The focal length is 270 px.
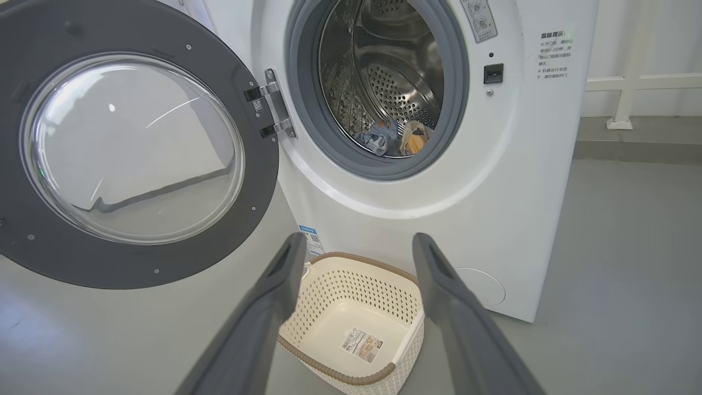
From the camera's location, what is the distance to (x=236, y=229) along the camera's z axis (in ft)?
1.695

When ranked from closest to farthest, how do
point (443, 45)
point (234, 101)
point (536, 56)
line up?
point (536, 56) < point (443, 45) < point (234, 101)

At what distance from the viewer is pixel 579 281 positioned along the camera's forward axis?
20.59 inches

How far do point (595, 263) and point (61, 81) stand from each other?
96.4 centimetres

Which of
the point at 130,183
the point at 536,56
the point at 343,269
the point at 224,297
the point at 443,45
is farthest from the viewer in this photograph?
the point at 224,297

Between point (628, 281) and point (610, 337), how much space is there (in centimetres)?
14.7

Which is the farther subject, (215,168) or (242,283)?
(242,283)

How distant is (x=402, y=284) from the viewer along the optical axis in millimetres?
494

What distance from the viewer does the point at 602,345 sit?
41.7 cm

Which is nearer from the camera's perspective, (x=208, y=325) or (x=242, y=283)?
(x=208, y=325)

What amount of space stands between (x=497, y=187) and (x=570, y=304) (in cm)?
33.1

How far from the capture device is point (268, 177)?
536 mm

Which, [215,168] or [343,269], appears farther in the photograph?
[343,269]

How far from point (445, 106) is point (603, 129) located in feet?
2.676

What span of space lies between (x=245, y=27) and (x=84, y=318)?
976 mm

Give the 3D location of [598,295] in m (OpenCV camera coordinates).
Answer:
(0.474, 0.190, 0.489)

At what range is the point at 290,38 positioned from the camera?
1.430 ft

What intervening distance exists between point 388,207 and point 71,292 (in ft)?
3.907

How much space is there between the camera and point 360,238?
60.2cm

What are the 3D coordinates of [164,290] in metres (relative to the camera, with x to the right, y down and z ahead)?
(-0.577, 0.294, 0.813)

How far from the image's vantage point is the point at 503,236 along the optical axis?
0.397 meters

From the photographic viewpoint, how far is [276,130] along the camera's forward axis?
1.735ft

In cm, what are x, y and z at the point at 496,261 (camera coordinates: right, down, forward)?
(23.7, 10.6, 43.0)
